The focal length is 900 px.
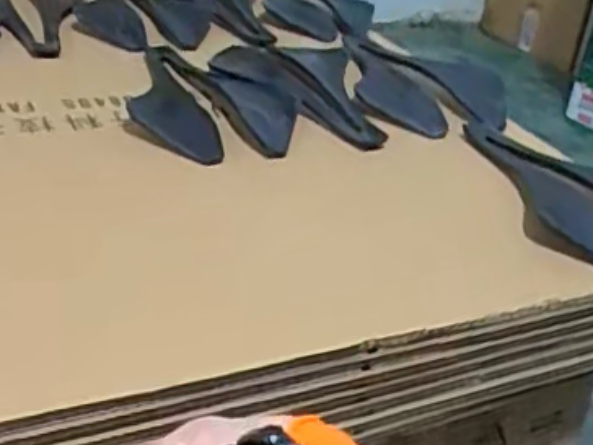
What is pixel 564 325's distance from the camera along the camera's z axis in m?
0.61

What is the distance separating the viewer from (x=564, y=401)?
0.69 meters

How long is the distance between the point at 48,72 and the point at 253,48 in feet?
0.72

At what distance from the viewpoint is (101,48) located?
2.860ft

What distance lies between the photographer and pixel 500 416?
653 millimetres

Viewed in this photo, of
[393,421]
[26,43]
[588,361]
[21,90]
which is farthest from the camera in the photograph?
[26,43]

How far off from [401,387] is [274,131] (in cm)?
29.3

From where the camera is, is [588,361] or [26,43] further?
[26,43]

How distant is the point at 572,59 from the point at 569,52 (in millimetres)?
35

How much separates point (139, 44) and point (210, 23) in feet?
0.43

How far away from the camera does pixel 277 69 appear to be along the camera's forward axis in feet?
2.85

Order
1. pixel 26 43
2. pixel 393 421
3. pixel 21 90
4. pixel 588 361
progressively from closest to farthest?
pixel 393 421 → pixel 588 361 → pixel 21 90 → pixel 26 43

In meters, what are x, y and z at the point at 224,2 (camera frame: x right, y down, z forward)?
(-0.081, -0.246, 1.002)

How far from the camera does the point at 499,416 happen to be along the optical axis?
654mm

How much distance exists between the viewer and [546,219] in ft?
2.22

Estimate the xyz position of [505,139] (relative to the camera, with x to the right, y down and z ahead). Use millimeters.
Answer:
(184, -73, 790)

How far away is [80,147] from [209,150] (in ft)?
0.34

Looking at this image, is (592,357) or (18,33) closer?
(592,357)

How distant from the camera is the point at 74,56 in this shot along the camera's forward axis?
2.777ft

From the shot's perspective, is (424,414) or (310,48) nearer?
(424,414)

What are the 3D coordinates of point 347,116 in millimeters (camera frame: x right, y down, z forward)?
(45, -94, 796)

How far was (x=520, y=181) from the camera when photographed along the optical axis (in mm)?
729

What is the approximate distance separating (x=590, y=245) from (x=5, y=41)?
1.875 ft
